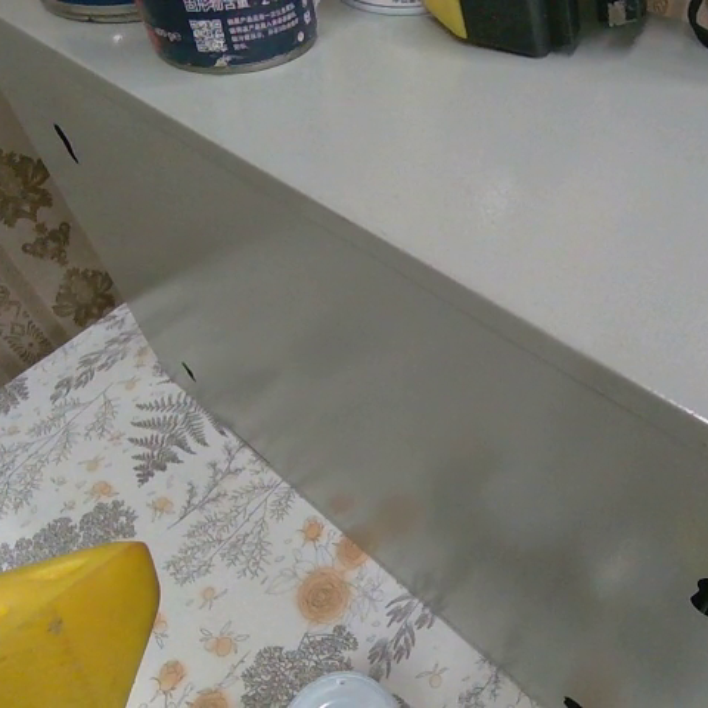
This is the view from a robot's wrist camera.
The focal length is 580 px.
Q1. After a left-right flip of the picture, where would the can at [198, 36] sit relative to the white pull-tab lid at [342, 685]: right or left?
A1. right

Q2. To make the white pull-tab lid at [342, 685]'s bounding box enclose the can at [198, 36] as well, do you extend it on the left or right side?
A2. left

